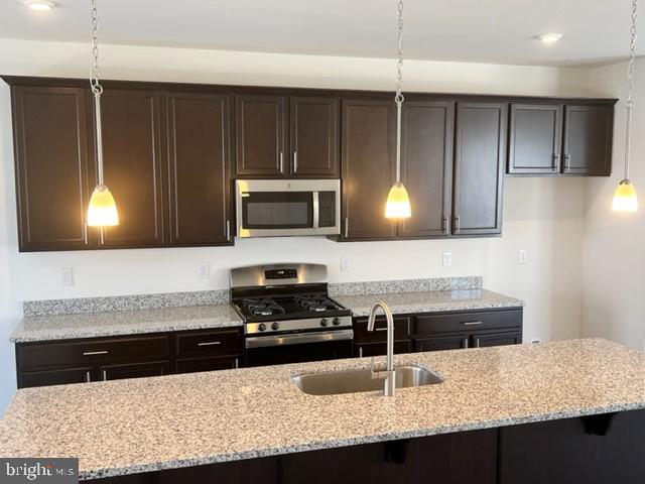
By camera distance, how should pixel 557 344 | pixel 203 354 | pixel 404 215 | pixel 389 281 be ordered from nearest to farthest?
pixel 404 215 < pixel 557 344 < pixel 203 354 < pixel 389 281

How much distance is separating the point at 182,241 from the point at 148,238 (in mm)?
210

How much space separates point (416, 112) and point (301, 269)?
1.37 meters

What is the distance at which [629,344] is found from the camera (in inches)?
175

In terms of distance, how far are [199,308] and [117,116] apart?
135 centimetres

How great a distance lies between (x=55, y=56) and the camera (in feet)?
12.2

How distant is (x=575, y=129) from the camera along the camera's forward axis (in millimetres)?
4434

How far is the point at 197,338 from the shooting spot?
3.59 metres

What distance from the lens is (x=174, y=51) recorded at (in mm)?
3924

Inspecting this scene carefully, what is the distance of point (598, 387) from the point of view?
7.84ft

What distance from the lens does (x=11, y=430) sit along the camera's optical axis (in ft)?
6.46

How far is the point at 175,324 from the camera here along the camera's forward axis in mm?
3562

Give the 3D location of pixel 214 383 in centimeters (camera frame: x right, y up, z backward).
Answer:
(-45, -59, -245)

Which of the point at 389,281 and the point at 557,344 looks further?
the point at 389,281

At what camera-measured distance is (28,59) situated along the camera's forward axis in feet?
12.1

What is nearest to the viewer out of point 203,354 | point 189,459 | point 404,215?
point 189,459

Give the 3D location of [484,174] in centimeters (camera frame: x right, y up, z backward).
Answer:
(117, 49, -429)

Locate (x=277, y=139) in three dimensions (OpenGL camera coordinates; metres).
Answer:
(-0.29, 0.66, -3.84)

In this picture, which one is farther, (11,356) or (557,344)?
(11,356)

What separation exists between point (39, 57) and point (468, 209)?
9.92 ft

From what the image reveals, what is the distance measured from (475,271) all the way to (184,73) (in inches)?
104

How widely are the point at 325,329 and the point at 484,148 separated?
175cm

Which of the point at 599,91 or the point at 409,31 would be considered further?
the point at 599,91
